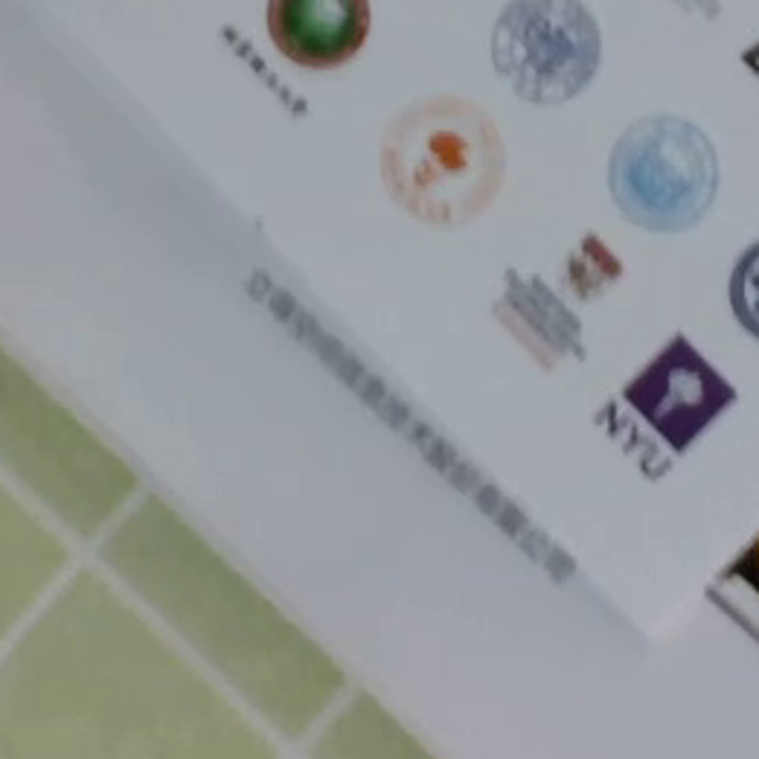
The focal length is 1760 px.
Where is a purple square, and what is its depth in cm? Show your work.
Location: (676, 394)
Endpoints: (650, 364), (708, 421)
Size in pixels = sqrt((708 - 650)^2 + (421 - 364)^2) = 81 px
Physical size: about 1.3 cm
Distance from the camera = focal length * physical size / size in pixels = 1760 * 1.3 / 81 = 28.2 cm
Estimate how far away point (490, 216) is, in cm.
28.7
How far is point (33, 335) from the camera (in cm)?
30.1
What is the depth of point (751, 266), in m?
0.288
